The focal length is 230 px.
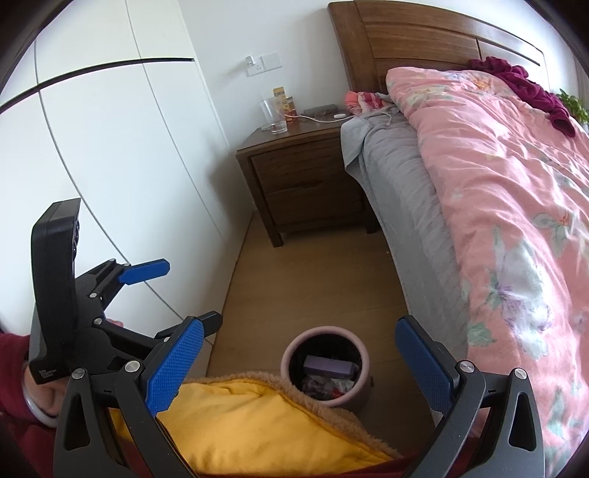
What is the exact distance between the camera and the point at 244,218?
118.8cm

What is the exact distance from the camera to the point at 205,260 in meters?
0.799

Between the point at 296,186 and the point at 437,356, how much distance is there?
2.687 ft

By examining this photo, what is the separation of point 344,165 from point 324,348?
0.605 metres

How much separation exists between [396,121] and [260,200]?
0.595 m

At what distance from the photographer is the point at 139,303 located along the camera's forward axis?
0.460m

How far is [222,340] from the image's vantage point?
759mm

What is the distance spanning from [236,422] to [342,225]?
38.59 inches

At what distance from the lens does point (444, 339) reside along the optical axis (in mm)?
247

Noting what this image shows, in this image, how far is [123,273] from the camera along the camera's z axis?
0.172 meters

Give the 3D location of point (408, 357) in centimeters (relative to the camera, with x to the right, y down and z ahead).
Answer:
(5.2, 4.9, 8.9)

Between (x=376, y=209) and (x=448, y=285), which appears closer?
(x=448, y=285)

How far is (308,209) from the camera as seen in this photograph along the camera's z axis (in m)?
0.907

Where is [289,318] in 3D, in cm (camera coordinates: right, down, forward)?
(-2.8, 23.0, 76.9)

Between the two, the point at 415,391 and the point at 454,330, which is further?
the point at 415,391

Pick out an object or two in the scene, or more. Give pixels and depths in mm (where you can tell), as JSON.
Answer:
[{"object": "yellow fleece garment", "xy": [258, 423], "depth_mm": 155}, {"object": "pink floral quilt", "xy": [515, 177]}]

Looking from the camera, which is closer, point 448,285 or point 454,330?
point 454,330

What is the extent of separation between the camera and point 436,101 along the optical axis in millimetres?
393
